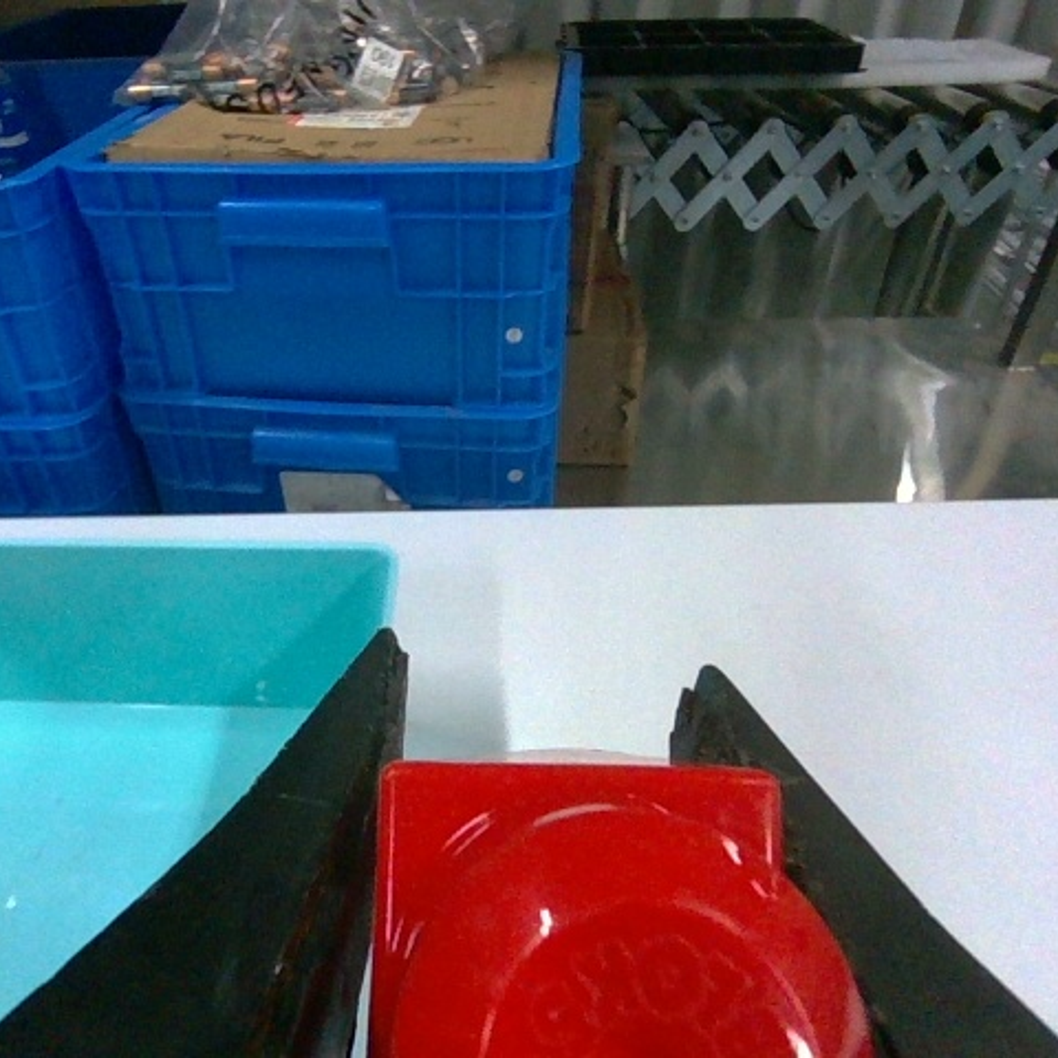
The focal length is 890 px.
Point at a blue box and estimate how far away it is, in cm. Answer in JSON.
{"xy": [274, 281], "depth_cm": 58.1}
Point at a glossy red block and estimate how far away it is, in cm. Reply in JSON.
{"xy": [571, 909], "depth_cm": 6.1}
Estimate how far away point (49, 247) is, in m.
0.583
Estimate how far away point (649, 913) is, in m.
0.061
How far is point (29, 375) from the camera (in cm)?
55.8
